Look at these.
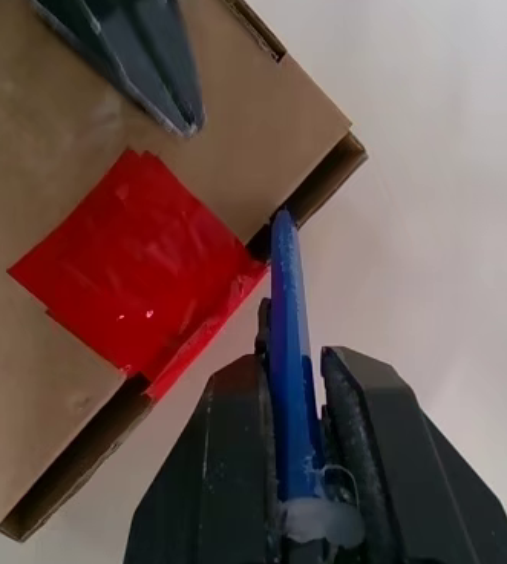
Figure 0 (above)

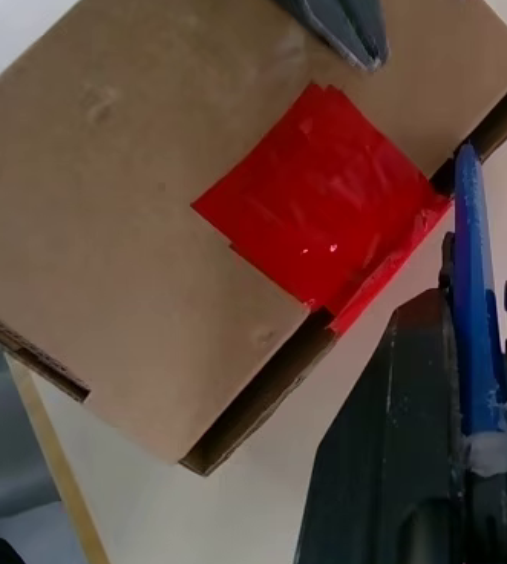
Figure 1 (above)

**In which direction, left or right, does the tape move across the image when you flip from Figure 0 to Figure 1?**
right

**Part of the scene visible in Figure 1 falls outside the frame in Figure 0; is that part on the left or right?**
left

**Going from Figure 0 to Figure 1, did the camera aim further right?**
no

